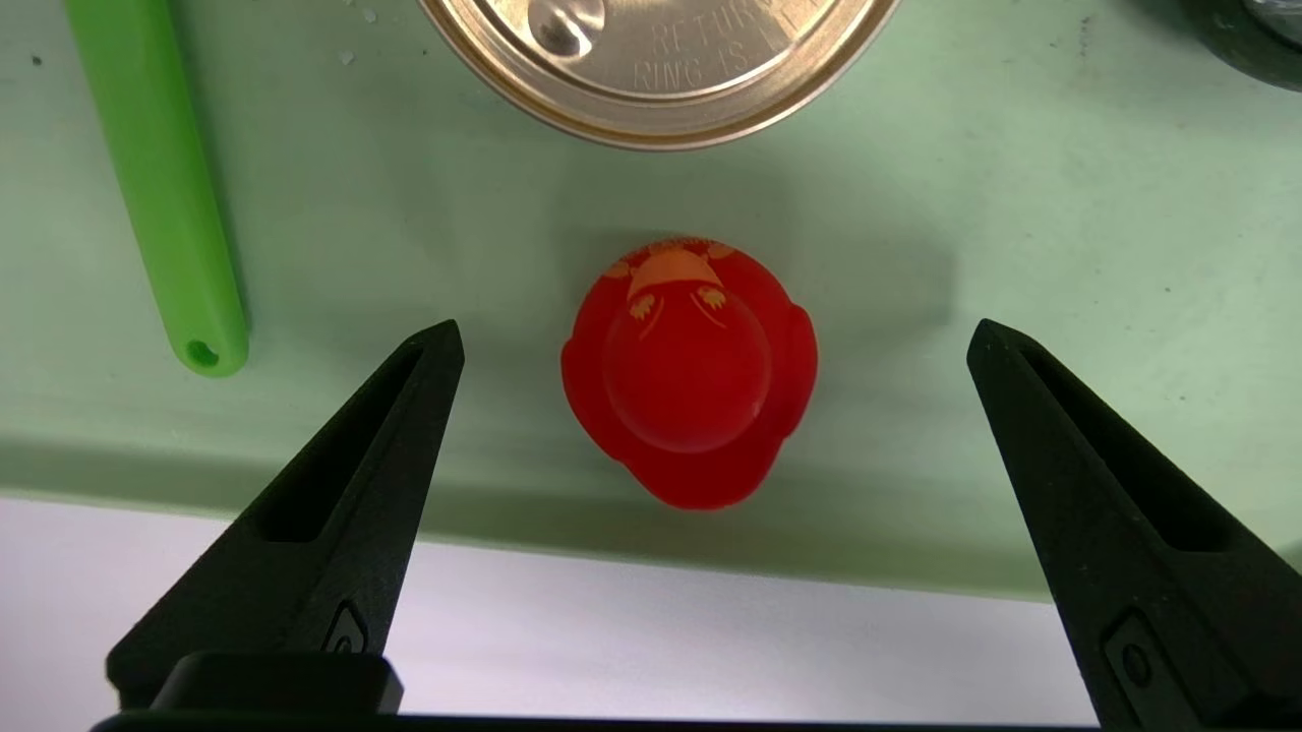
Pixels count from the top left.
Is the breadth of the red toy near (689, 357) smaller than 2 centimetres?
no

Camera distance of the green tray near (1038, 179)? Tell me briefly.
12.0 centimetres or so.

